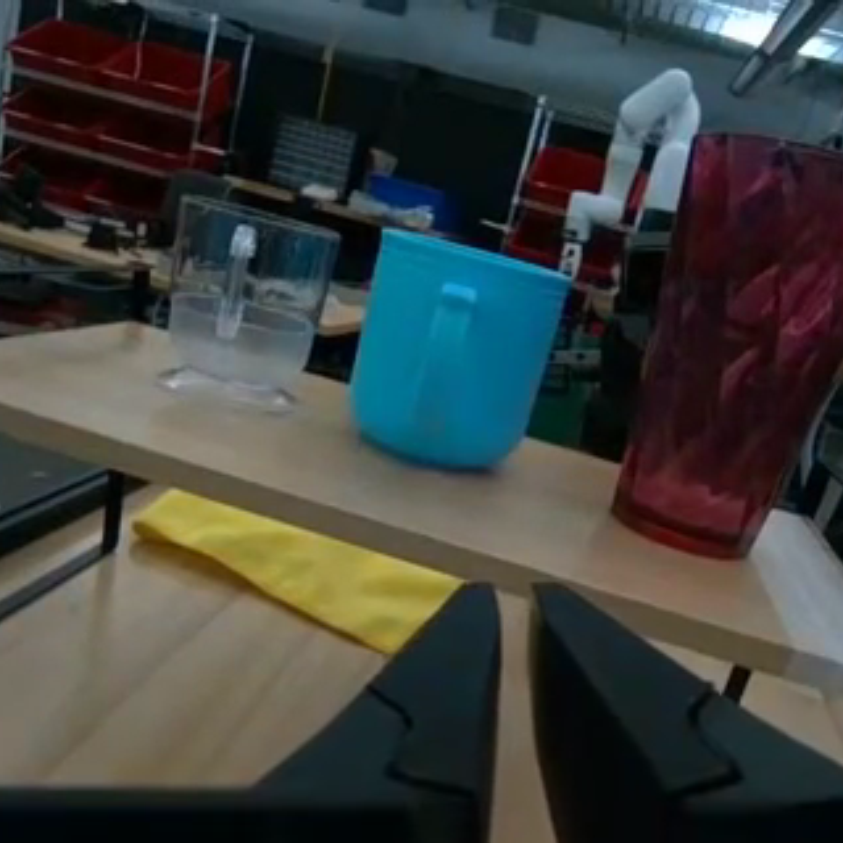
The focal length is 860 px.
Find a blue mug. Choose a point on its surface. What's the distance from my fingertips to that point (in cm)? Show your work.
Where the fingertips would meet: at (530, 632), depth ≈ 11.0 cm
Blue mug: at (464, 304), depth ≈ 33.7 cm
Forward = object depth - fingertip depth = 33.7 - 11.0 = 22.7 cm
Right of the fingertips ≈ -0.5 cm
Down from the fingertips ≈ -9.0 cm
Straight-line distance = √(forward² + right² + down²) = √(22.7² + (-0.5)² + (-9.0)²) = 24.4 cm
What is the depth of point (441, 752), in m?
0.064
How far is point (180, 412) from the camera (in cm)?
35.8
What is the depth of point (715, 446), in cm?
33.6
